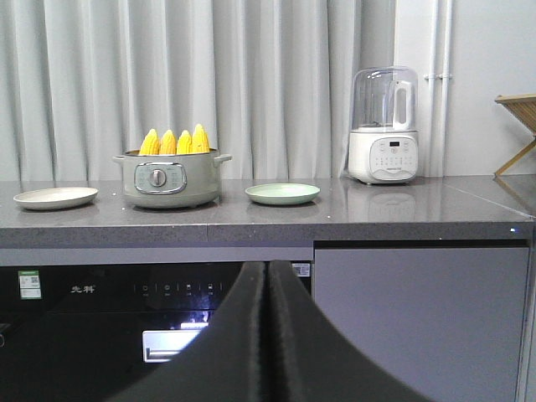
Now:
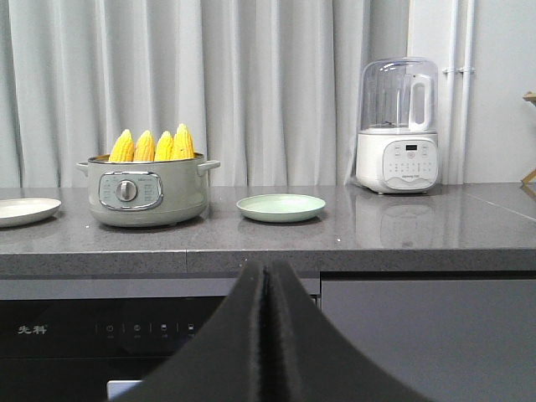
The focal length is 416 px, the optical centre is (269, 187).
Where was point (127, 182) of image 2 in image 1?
[158, 171]
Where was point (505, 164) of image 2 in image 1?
[480, 159]
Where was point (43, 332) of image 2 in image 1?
[91, 291]
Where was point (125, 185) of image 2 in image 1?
[156, 173]
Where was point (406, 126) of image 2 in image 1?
[391, 125]
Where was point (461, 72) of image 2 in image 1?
[441, 78]
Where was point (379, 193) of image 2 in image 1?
[368, 183]
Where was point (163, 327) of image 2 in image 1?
[188, 286]
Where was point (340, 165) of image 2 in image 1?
[334, 160]
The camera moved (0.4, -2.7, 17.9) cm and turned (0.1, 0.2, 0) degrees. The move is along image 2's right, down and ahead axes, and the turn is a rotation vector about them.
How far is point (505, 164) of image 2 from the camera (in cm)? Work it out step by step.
Match in image 1: (480, 159)
Lens distortion: small
Corrected for the turn = (480, 159) rotated by (-0.1, -0.2, 0) degrees = (478, 160)
Disparity in x = 478 - 505 = -27 px
Pixels from centre = 478 - 269 = 209 px
Depth = (focal length × move right - pixels from centre × move ahead) / disparity = (416 × 0.4 - 209 × 17.9) / (-27) = (166.4 - 3741.1) / (-27) = -3574.7 / (-27) = 132.4 cm
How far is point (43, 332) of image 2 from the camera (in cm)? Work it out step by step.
Match in image 1: (91, 291)
Lens distortion: small
Corrected for the turn = (91, 291) rotated by (-0.1, -0.2, 0) degrees = (89, 292)
Disparity in x = 89 - 43 = 46 px
Pixels from centre = 89 - 269 = -180 px
Depth = (focal length × move right - pixels from centre × move ahead) / disparity = (416 × 0.4 - (-180) × 17.9) / 46 = (166.4 - (-3222)) / 46 = 3388.4 / 46 = 73.7 cm
